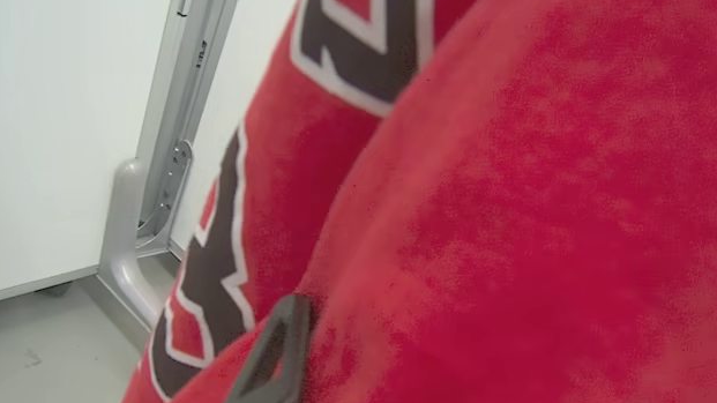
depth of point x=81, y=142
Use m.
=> ~0.640 m.
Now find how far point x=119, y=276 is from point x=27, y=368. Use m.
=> ~0.161 m.
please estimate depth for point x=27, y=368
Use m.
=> ~0.666 m.
